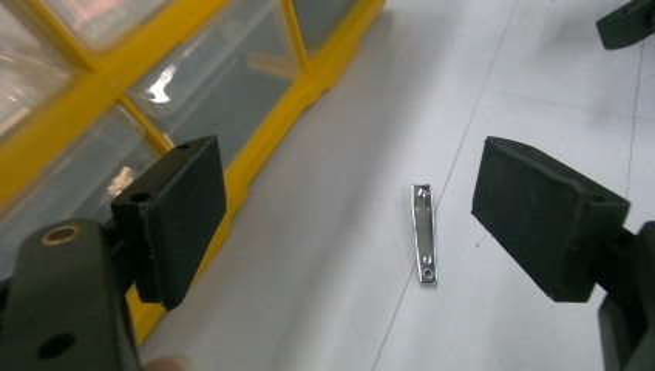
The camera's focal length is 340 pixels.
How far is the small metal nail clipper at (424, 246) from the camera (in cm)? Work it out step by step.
Real span ≈ 5.6 cm
Edges: (420, 184), (427, 281)
Span in the image = √((427 − 420)² + (281 − 184)²) = 97 px
Depth = focal length × real span ÷ span in the image = 340 × 5.6 ÷ 97 = 19.6 cm
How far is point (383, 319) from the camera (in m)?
0.173
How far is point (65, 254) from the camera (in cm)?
6.3
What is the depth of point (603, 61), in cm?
24.5
